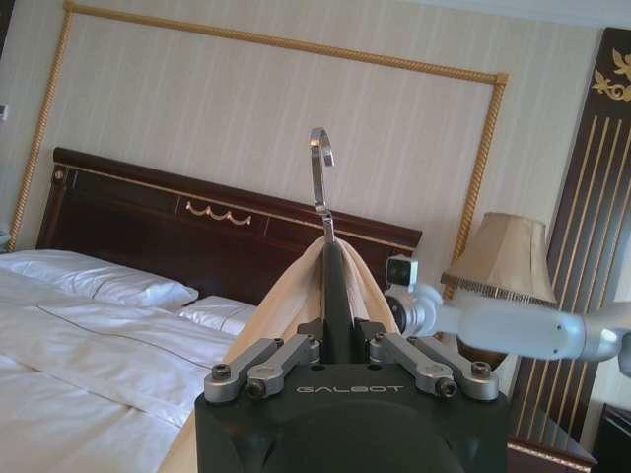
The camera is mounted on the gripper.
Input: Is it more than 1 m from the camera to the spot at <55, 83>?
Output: yes
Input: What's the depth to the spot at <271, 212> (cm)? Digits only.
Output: 188
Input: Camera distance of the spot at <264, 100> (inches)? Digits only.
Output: 78
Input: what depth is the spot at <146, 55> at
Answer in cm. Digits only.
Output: 208
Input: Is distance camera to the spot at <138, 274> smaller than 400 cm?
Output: yes
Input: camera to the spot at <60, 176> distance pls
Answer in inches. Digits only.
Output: 81
